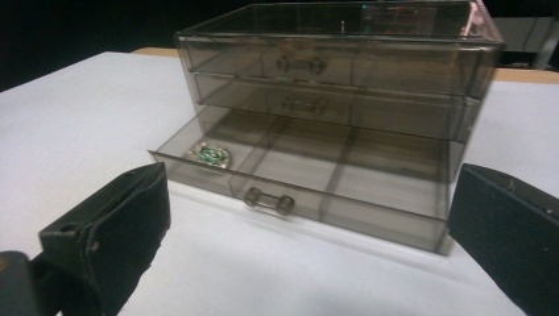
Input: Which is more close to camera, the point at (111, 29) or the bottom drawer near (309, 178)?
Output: the bottom drawer near (309, 178)
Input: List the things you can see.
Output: Transparent drawer unit, small green and silvery item, white table, gripper fingers
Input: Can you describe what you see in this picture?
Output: A smoky transparent drawer unit sits on a white table with one drawer pulled out and a small green and silvery item inside, while dark gripper fingers show at both sides.
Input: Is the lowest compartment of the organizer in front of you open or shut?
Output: Pulled open
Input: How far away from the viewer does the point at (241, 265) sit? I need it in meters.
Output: 0.180 m
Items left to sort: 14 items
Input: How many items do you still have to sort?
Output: I still have 14 items to sort.
